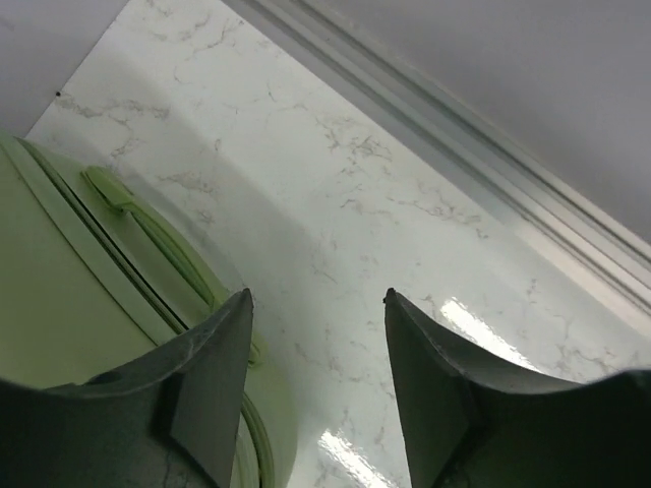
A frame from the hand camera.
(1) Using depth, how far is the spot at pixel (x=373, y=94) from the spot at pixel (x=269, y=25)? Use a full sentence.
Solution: In the real scene, the spot at pixel (x=373, y=94) and the spot at pixel (x=269, y=25) are separated by 13.6 centimeters, point to point.
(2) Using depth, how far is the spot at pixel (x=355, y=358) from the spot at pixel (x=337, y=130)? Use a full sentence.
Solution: In the real scene, the spot at pixel (x=355, y=358) and the spot at pixel (x=337, y=130) are separated by 20.8 centimeters, point to point.
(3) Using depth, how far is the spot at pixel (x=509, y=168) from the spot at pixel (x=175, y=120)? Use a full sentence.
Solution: In the real scene, the spot at pixel (x=509, y=168) and the spot at pixel (x=175, y=120) are separated by 32.7 centimeters, point to point.
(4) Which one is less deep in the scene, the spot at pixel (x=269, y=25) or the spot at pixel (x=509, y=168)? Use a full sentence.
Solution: In the depth comparison of the spot at pixel (x=269, y=25) and the spot at pixel (x=509, y=168), the closer one is the spot at pixel (x=509, y=168).
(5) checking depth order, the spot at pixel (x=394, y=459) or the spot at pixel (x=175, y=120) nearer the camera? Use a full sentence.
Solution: When the spot at pixel (x=394, y=459) and the spot at pixel (x=175, y=120) are compared by distance to the camera, the closer is the spot at pixel (x=394, y=459).
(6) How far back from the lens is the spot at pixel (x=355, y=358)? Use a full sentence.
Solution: The camera depth at the spot at pixel (x=355, y=358) is 35.1 centimeters.
